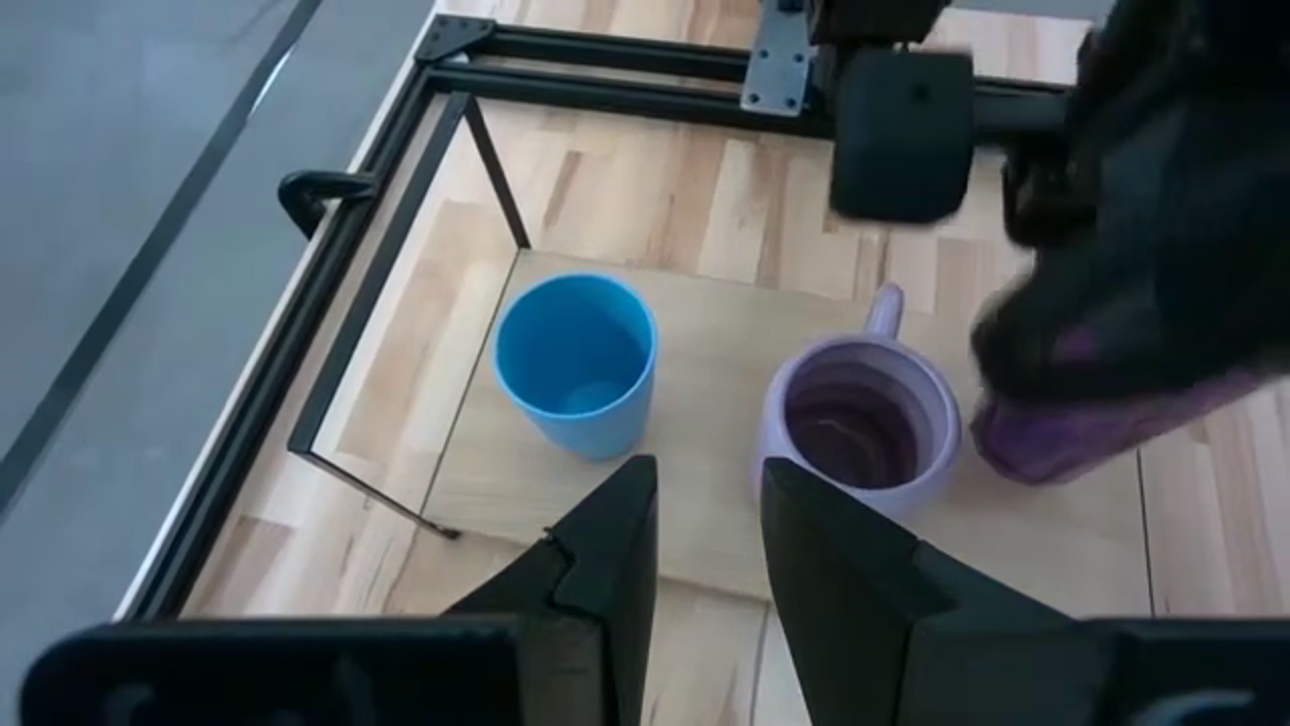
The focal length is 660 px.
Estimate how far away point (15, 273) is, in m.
1.62
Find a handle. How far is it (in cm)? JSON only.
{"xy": [889, 301], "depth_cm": 32.7}
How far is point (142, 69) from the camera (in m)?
1.92
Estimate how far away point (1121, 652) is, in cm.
3.5
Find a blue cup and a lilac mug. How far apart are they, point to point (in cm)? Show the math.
Blue cup: pixel (575, 351), depth: about 38.1 cm
Lilac mug: pixel (857, 410), depth: about 34.7 cm
Offset in the image plane: about 15.7 cm
Depth offset = 38.1 - 34.7 = 3.4 cm
Straight-line distance = sqrt(offset in the image plane^2 + depth offset^2) = sqrt(15.7^2 + 3.4^2) = 16.1 cm
